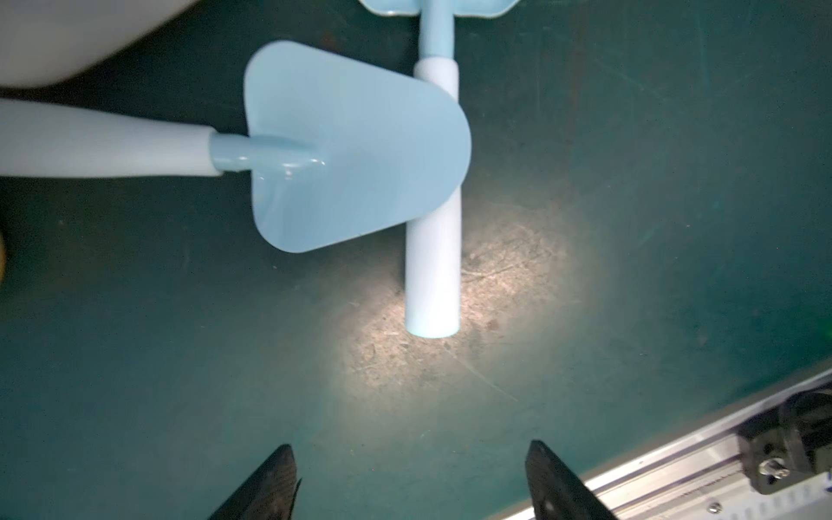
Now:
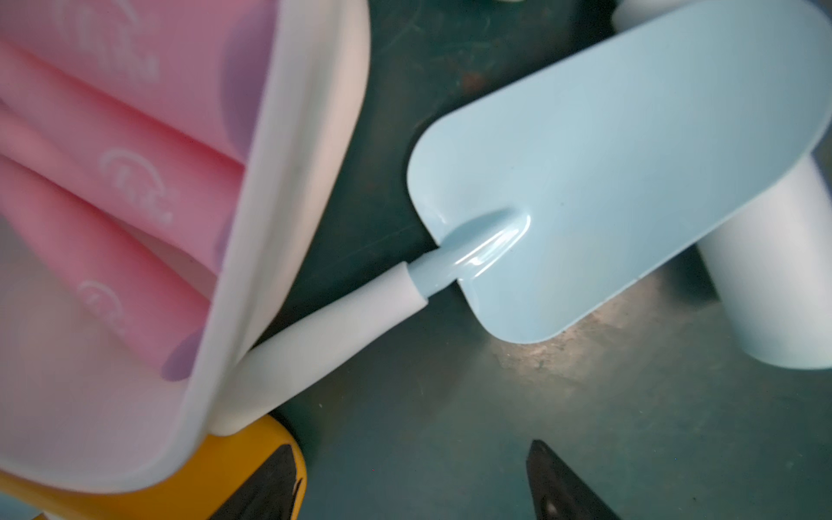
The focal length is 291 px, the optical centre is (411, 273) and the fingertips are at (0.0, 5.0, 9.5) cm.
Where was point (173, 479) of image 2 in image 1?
out of view
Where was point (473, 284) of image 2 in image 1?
[262, 182]
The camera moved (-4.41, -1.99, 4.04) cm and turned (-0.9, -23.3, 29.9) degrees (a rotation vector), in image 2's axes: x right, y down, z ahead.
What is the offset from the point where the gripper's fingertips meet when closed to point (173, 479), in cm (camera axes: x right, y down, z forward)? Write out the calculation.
In image 1: out of view, so can't triangulate
Depth ≈ 10.1 cm
Right of the camera ≈ -8.3 cm
Down from the camera ≈ 6.7 cm
Offset = (right, down, depth) - fingertips = (-8.3, 6.7, 10.1) - (0.0, 5.0, 9.5) = (-8.3, 1.7, 0.6) cm
Is that point where the fingertips would close? no
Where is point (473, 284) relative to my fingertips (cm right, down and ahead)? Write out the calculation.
In image 1: (262, 182)
Lens distortion: small
Without the rotation = (262, 182) rotated by (0.9, 23.3, -29.9) degrees = (364, 237)
Shift in x = 364 - 473 = -109 px
Pixels from centre = 364 - 411 = -47 px
Depth = (focal length · move right - pixels from centre · move ahead) / shift = (291 · (-4.41) - (-47) · 4.04) / (-109) = (-1283.31 - (-189.88)) / (-109) = -1093.43 / (-109) = 10.0 cm
Right of the camera = (x - centre x) · depth / focal length = (473 - 411) · 10.0 / 291 = 2.1 cm
Down from the camera = (y - centre y) · depth / focal length = (284 - 273) · 10.0 / 291 = 0.4 cm
Offset = (right, down, depth) - fingertips = (2.1, 0.4, 10.0) - (0.0, 5.0, 9.5) = (2.1, -4.6, 0.5) cm
Is that point where the fingertips would close? no
